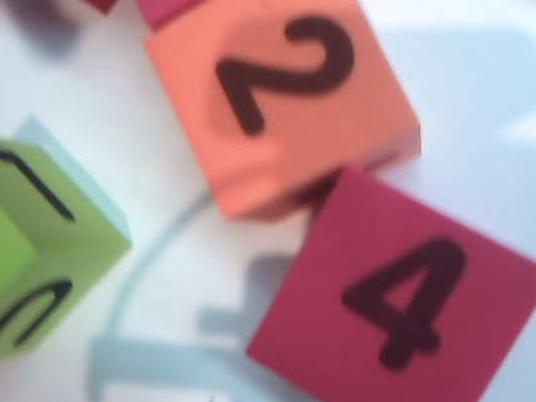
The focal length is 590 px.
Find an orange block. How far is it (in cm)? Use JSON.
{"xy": [278, 77], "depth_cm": 13.8}
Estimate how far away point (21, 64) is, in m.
0.211
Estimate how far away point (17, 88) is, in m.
0.211
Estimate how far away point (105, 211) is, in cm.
20.1
